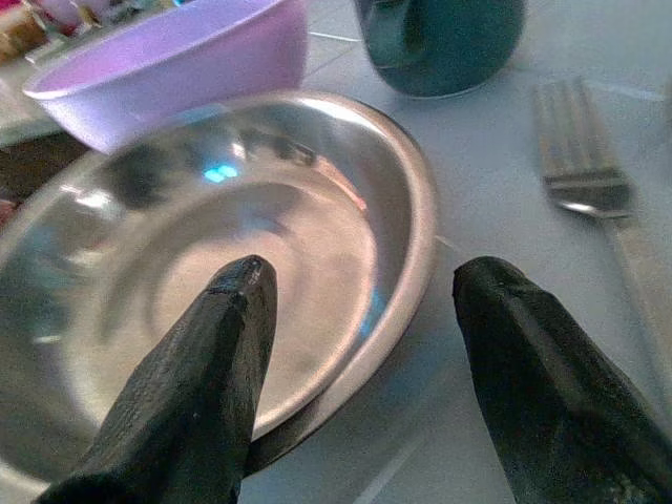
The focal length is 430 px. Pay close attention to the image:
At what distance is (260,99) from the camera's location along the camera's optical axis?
0.548ft

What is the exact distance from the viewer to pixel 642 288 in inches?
3.91

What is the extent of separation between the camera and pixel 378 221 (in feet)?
0.46

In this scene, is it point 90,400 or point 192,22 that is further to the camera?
point 192,22

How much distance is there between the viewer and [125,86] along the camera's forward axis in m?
0.16

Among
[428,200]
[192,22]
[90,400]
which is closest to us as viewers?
[428,200]

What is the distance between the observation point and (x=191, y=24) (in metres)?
0.26

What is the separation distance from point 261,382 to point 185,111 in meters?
0.13

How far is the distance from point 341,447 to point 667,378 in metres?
0.07

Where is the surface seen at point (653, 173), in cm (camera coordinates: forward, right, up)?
(12.6, 9.6, 2.2)

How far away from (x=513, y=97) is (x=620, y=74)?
0.04m

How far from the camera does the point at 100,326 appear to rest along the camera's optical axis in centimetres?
15.6

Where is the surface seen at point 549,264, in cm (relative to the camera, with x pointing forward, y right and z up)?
(11.2, 5.7, -0.4)

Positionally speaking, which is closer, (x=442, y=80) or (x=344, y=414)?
(x=344, y=414)

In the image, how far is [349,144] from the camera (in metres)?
0.15

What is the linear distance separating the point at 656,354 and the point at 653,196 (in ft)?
0.19

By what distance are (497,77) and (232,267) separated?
0.17 metres

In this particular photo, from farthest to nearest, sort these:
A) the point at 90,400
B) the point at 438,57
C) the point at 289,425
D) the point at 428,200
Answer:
the point at 438,57, the point at 90,400, the point at 428,200, the point at 289,425

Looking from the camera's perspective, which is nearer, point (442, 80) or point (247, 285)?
point (247, 285)

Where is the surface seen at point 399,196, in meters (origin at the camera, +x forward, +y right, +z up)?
(0.125, 0.019, 0.015)

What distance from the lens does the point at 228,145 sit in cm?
17.9

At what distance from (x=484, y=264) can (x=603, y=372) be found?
0.04 meters

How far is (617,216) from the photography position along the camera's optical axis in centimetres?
11.8
